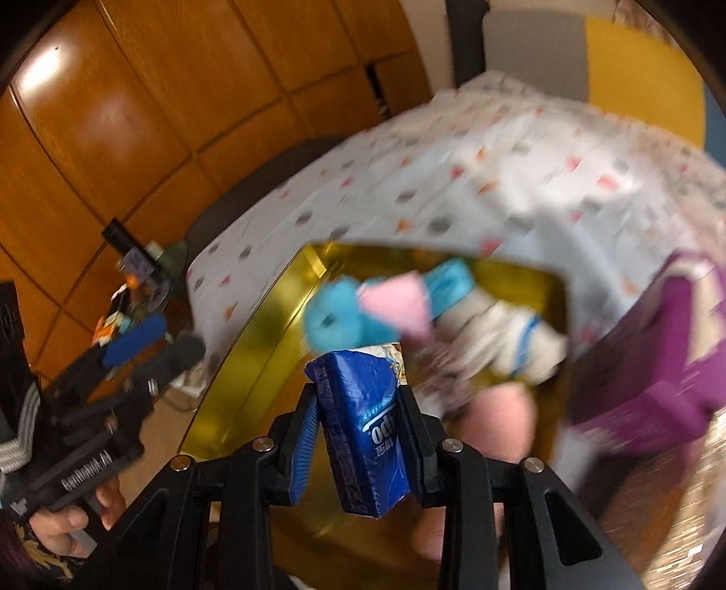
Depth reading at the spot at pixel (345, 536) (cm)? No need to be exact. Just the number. 17
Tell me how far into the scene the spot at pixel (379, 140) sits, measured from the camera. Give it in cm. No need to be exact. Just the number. 55
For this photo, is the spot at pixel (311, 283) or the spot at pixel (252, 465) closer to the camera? spot at pixel (252, 465)
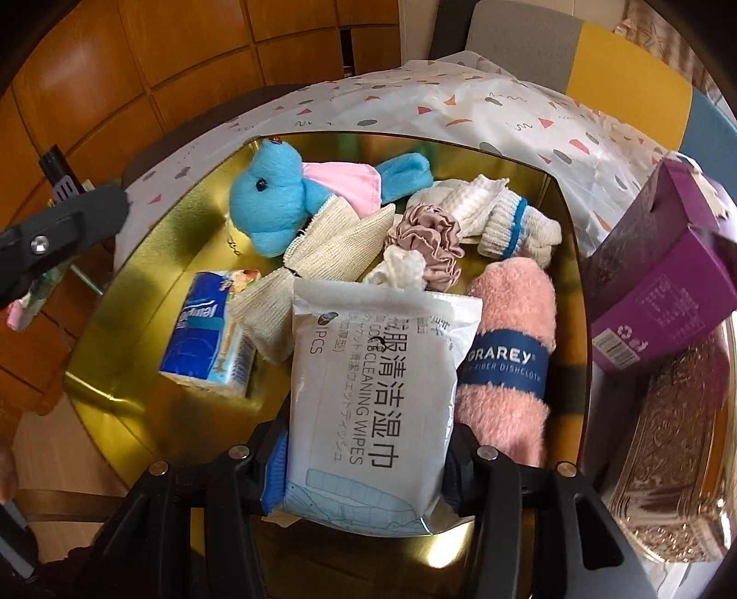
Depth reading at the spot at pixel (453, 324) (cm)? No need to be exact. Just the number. 11
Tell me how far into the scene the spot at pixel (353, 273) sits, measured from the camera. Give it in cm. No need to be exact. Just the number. 15
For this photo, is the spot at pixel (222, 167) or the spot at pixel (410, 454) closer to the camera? spot at pixel (410, 454)
